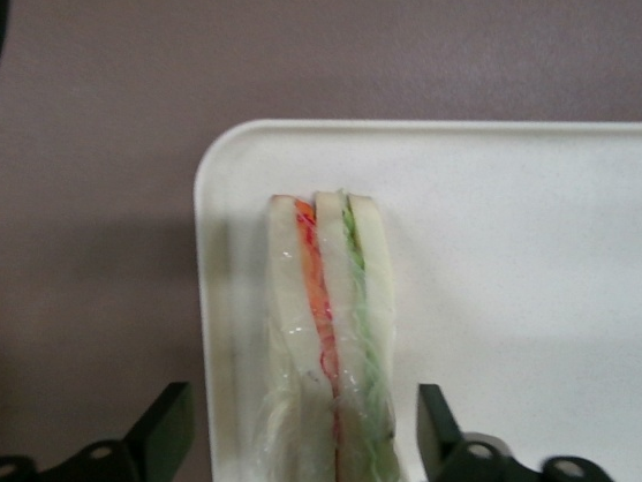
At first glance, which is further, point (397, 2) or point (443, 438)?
point (397, 2)

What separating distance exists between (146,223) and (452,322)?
158mm

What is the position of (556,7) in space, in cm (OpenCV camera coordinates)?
(10.3, -10.2, 19.2)

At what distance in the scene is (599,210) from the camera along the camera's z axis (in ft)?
0.671

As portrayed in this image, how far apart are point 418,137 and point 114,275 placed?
0.536 feet

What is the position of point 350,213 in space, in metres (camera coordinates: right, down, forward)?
(0.014, -0.012, 0.206)

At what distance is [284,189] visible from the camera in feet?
0.696

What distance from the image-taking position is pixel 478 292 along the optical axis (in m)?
0.214

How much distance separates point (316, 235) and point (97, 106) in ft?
0.392

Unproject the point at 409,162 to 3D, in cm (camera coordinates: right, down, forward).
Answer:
(4.1, -3.6, 20.6)

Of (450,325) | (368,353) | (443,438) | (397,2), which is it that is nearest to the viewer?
(443,438)

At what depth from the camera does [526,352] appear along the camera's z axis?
21.8cm

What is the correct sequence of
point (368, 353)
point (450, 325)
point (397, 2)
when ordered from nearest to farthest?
point (368, 353) < point (397, 2) < point (450, 325)

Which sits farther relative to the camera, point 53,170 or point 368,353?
point 53,170

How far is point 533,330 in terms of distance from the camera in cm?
21.6

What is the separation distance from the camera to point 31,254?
22.9cm

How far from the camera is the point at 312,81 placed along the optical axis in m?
0.205

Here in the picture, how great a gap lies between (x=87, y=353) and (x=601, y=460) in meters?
0.276

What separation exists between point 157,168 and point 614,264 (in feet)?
0.736

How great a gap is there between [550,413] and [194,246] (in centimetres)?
20.1

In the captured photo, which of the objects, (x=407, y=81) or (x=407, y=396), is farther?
(x=407, y=396)

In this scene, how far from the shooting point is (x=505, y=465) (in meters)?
0.102

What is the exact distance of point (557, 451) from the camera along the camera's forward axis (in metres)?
0.226
